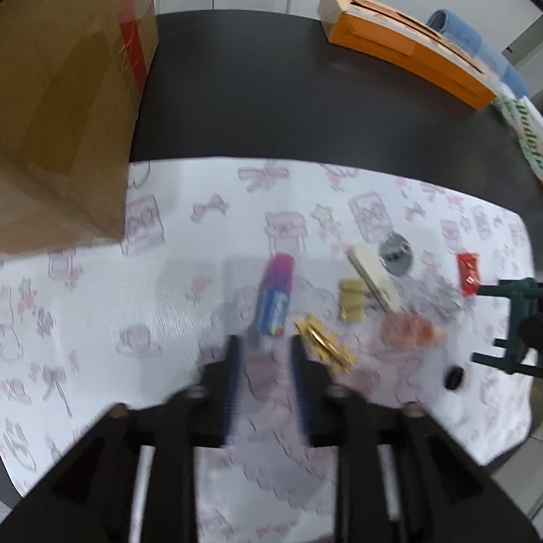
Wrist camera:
If the photo were flipped upside down, which of the gold clip at (325, 341) or the round metal disc would end up nearer the bottom edge?
Answer: the round metal disc
In the image, which direction should the red sweet wrapper be nudged to increase its distance from the gold clip at (325, 341), left or right?
Answer: right
Hit the round metal disc sideways toward the farthest side edge of the frame. Which way is that, left or right?
Answer: left
If this image loads line by line from the bottom up, which of the round metal disc or the gold clip at (325, 341) appears on screen first?
Answer: the gold clip
In a pixel editor, which arrow, right or left, would you hold to drag a marker placed on the folded binder clip at (353, 300) over to the red sweet wrapper?
Answer: right
If one arm comes in from the left edge of the photo and another from the right, which arm is farther from the round metal disc, right or left?
Answer: left
